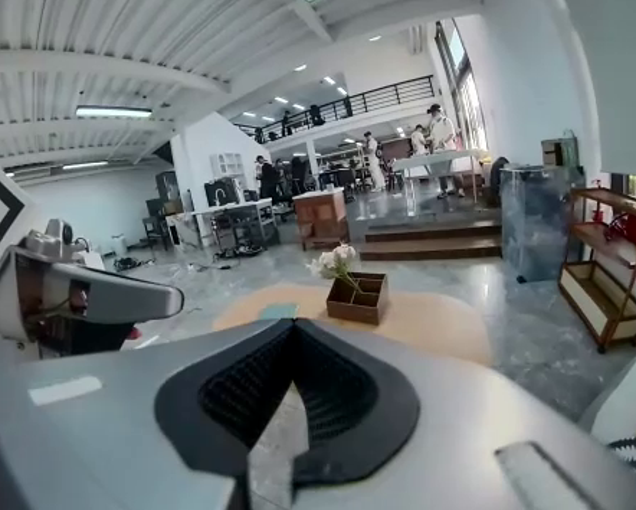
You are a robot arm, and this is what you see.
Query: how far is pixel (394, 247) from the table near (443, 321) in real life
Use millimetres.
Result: 1691 mm
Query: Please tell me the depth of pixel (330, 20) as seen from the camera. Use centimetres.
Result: 164 cm
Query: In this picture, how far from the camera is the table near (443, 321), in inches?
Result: 26 in
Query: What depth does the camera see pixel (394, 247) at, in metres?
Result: 2.28 m
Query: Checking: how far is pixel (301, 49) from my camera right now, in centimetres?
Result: 200 cm
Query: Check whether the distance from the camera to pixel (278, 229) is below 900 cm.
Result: yes
